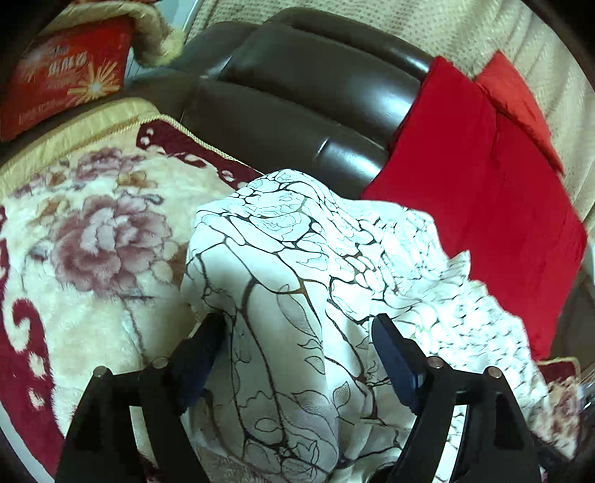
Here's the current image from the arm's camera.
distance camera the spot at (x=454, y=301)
roughly 169 mm
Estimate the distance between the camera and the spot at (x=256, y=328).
roughly 93 mm
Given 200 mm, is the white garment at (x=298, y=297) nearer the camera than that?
yes
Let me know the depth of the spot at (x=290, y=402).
roughly 78 mm
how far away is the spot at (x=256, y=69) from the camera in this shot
roughly 409 mm
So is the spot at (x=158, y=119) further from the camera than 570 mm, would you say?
no
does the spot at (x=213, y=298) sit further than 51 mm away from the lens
yes
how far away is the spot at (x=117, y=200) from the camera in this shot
roughly 187 mm
